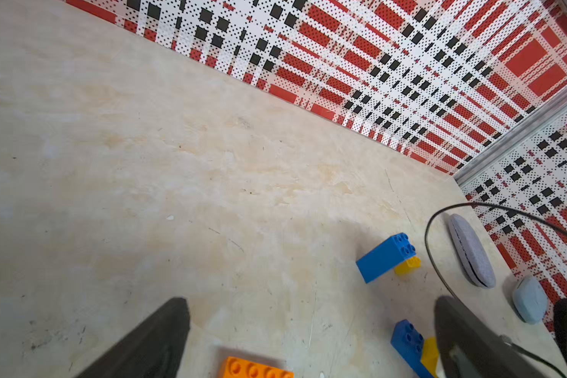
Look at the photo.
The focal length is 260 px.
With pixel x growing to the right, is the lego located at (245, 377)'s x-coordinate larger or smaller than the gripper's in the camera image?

Smaller

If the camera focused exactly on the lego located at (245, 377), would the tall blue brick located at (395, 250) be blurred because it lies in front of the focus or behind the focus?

Behind the focus

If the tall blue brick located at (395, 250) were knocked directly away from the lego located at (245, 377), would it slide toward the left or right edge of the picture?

Right

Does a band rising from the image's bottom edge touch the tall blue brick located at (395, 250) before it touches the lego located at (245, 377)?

No

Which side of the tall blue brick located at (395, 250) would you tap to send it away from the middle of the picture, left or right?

Left

